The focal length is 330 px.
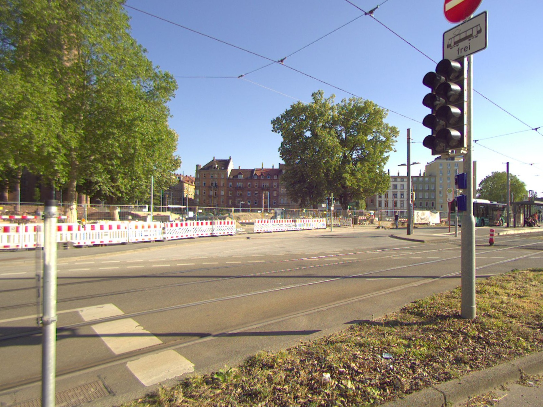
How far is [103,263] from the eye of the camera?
9999 millimetres

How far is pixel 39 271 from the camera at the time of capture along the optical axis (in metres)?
8.45

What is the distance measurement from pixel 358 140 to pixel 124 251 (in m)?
45.6

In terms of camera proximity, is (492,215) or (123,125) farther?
(492,215)

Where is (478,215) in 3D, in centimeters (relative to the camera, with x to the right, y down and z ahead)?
(2353, 132, 3667)

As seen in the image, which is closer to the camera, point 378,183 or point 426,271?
point 426,271

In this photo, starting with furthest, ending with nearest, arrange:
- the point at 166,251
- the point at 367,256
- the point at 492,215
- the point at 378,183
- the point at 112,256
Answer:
the point at 378,183, the point at 492,215, the point at 166,251, the point at 112,256, the point at 367,256

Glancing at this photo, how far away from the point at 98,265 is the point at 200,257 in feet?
9.43

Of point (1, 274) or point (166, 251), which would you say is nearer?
point (1, 274)

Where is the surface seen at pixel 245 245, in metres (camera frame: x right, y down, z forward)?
(-1.15, 1.80, 14.85)

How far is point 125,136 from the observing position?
3007 cm

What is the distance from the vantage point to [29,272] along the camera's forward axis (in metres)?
8.37

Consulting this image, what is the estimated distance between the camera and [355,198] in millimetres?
63688

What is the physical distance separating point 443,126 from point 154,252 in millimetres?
11355

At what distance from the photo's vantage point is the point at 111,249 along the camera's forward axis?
13288 mm

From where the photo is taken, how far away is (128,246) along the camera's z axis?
14.4 metres

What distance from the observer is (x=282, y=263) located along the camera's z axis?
964cm

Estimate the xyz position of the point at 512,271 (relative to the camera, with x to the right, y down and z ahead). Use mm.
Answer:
(5385, 1470, 7172)

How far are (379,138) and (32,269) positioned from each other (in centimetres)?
5840

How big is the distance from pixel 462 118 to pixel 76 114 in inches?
1167

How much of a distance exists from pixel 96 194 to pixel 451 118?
2774 inches

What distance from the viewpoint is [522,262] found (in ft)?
32.3

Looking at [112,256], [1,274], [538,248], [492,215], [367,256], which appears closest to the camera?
[1,274]
